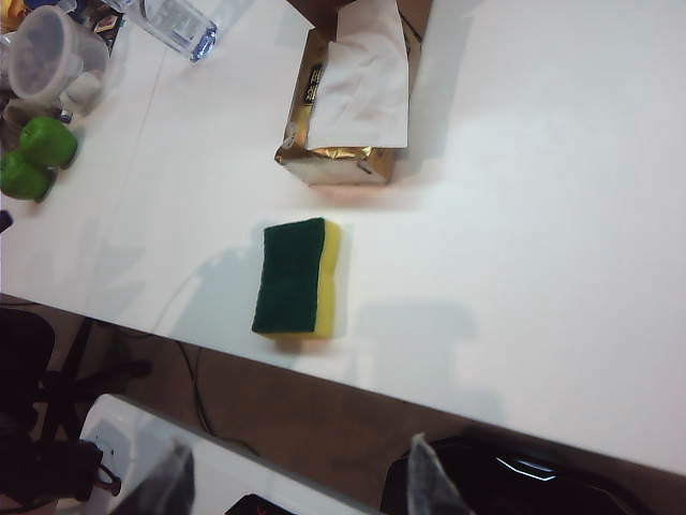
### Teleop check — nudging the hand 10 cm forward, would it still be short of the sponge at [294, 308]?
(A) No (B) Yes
(B)

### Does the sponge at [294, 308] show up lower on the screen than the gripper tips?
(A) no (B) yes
(A)

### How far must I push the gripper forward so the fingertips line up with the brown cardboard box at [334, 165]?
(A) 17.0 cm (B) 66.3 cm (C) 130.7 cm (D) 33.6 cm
(D)

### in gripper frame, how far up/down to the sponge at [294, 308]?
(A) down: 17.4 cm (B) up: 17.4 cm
(A)

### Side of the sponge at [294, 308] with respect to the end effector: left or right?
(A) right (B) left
(B)

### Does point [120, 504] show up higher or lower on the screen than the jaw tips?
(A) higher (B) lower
(B)

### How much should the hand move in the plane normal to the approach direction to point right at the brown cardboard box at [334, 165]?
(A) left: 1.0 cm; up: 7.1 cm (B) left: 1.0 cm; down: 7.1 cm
(B)

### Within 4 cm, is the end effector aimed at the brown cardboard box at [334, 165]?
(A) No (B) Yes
(A)

